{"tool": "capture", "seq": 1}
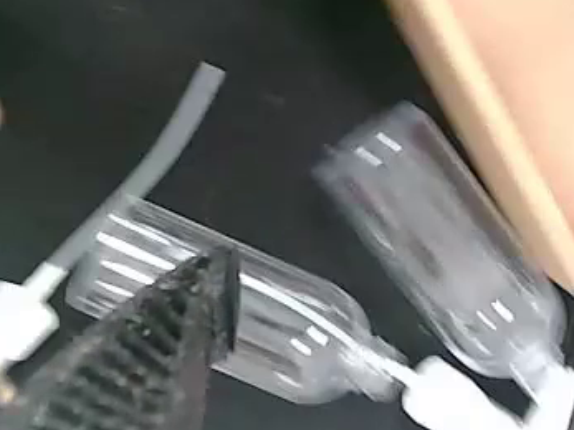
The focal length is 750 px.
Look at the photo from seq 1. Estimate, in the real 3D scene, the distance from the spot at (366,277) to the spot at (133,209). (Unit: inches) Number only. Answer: 4
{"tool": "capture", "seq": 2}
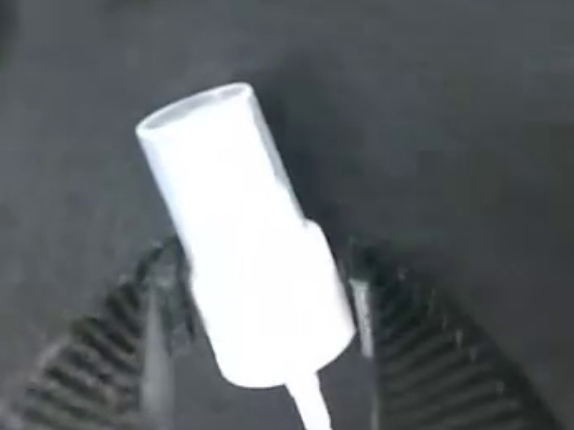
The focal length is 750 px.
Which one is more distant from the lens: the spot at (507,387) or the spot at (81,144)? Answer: spot at (81,144)
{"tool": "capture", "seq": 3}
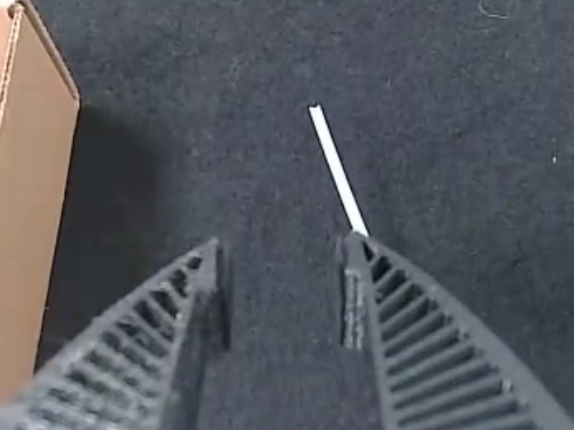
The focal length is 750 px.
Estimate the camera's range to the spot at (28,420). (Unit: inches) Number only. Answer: 4
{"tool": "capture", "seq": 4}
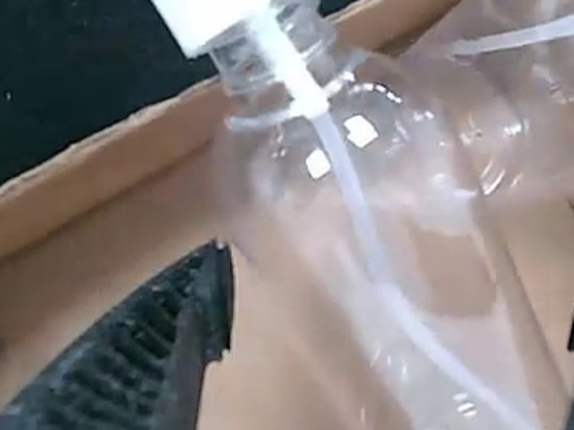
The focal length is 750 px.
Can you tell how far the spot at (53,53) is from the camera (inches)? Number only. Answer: 7
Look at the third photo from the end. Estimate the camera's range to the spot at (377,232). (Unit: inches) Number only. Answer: 5
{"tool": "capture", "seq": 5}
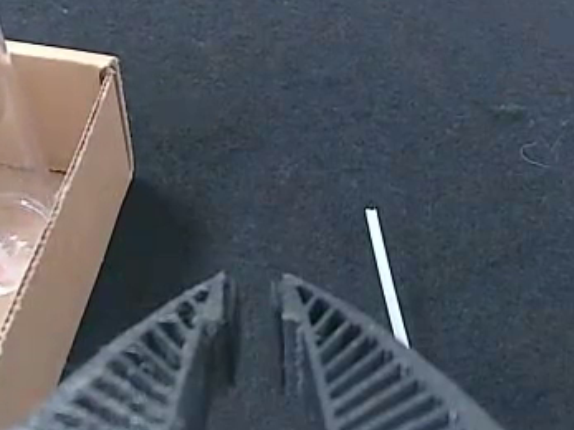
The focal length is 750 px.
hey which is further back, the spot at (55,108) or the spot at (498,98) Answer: spot at (498,98)
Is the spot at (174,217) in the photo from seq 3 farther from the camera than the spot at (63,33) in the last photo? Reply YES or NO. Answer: NO
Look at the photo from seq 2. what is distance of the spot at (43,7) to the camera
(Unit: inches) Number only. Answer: 5
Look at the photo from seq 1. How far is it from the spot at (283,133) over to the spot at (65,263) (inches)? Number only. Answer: 4
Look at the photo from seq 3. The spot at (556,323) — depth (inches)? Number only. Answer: 8
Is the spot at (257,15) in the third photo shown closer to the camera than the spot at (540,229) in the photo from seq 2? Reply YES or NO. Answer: NO
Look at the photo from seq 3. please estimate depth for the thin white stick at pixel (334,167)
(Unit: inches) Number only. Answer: 9
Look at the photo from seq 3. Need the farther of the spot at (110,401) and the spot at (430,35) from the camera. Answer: spot at (430,35)
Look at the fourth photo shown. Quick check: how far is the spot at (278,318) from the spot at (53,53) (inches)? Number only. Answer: 3
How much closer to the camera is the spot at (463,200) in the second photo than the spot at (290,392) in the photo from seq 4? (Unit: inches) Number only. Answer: 2
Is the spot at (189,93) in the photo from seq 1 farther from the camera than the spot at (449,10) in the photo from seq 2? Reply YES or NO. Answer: YES
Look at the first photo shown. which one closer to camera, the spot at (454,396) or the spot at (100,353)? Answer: spot at (100,353)
